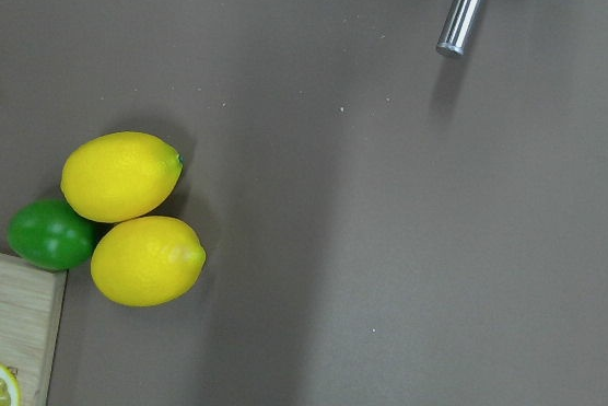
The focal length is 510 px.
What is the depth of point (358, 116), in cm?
40.2
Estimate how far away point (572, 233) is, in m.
0.382
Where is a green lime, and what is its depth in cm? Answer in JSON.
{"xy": [49, 233], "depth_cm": 38.1}
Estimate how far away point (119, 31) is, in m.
0.426
